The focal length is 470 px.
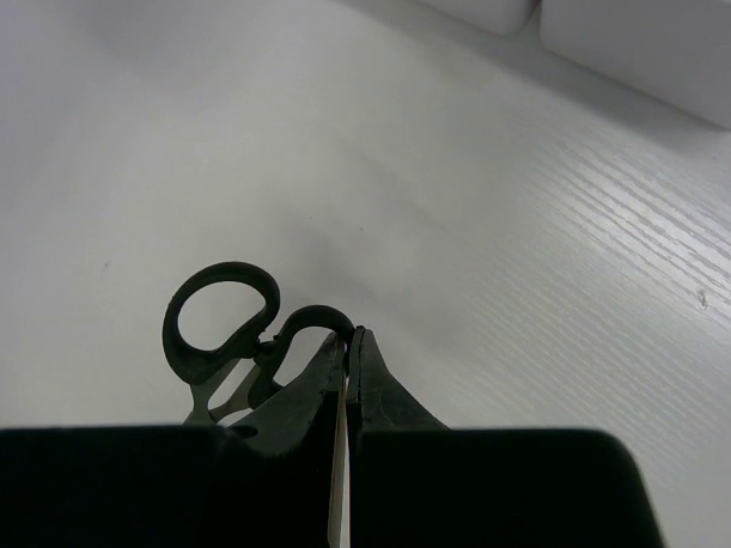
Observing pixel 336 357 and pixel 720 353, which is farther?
pixel 720 353

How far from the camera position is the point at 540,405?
0.20 m

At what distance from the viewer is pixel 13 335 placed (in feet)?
0.94

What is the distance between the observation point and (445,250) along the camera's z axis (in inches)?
8.34

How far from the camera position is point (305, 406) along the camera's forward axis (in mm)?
86

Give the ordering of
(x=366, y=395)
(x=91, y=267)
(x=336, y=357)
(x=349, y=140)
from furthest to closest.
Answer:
(x=91, y=267)
(x=349, y=140)
(x=336, y=357)
(x=366, y=395)

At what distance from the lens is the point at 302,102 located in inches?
9.11

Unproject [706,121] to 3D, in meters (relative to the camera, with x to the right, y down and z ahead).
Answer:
(0.133, -0.060, 0.183)

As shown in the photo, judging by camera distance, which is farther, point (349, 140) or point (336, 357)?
point (349, 140)

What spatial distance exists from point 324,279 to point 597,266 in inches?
4.76

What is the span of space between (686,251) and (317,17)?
195 millimetres

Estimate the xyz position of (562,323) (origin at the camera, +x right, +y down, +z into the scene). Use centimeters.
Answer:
(8.3, 2.1, 19.8)

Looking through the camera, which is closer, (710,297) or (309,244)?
(710,297)

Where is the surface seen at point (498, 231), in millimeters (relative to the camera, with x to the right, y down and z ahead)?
(58, -18, 205)

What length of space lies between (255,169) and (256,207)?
1.9 cm

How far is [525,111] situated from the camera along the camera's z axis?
0.20m

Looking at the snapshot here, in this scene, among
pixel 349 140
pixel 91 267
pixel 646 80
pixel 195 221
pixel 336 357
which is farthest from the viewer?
pixel 91 267

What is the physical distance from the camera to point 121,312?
0.26m

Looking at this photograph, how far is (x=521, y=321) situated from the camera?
20.3cm

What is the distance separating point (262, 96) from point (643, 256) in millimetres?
190

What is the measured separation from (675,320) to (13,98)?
37.3 cm

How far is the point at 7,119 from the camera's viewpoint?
288mm

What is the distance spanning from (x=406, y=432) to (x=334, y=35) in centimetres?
23.1
